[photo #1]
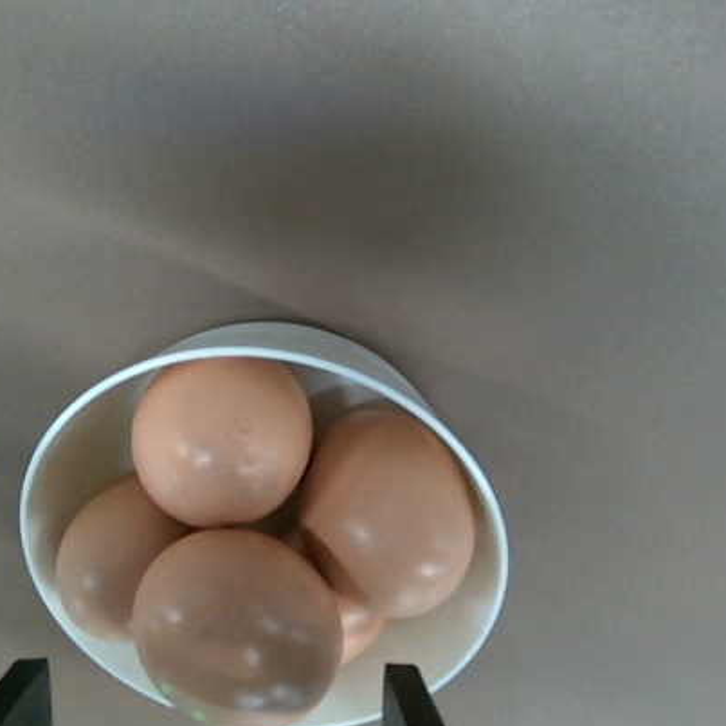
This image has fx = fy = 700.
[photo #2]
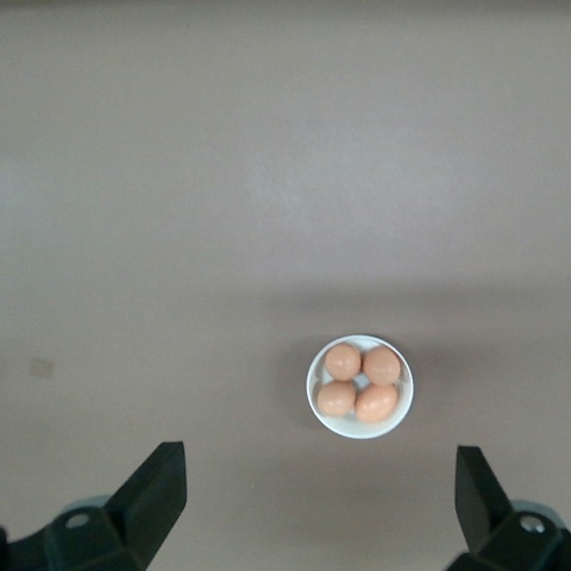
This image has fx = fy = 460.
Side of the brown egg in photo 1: left.
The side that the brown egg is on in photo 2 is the right.
